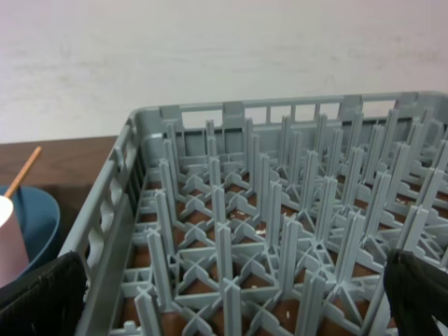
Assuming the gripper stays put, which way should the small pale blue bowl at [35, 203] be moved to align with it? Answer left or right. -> right
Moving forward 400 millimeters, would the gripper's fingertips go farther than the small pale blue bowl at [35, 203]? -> yep
